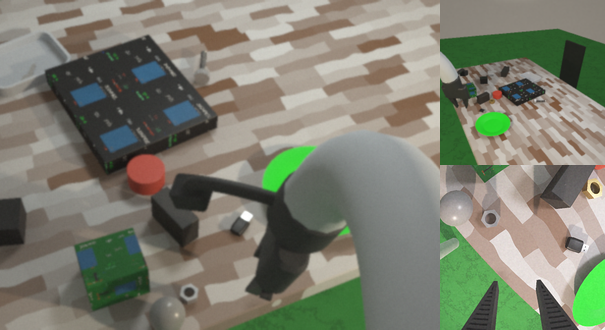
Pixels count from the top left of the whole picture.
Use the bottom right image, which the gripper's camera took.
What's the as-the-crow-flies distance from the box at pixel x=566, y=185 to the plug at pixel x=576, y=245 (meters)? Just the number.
0.081
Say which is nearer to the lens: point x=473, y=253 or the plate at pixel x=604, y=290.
plate at pixel x=604, y=290
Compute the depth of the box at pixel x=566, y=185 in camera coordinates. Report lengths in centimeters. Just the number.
11.4
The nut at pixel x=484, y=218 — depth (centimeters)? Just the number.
14.4
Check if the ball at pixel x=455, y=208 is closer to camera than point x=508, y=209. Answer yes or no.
yes
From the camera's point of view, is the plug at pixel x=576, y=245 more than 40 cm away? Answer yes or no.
no
